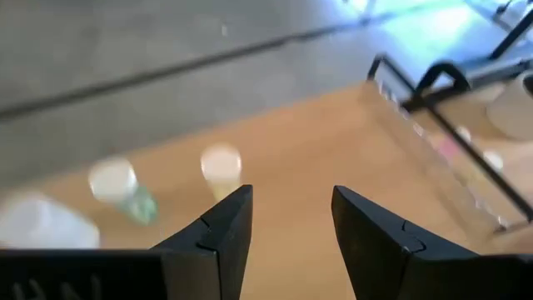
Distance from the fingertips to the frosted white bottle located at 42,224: 15.9 cm.
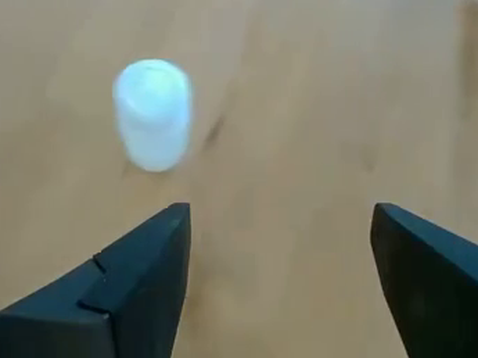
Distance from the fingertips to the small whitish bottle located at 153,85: 10.0 cm.
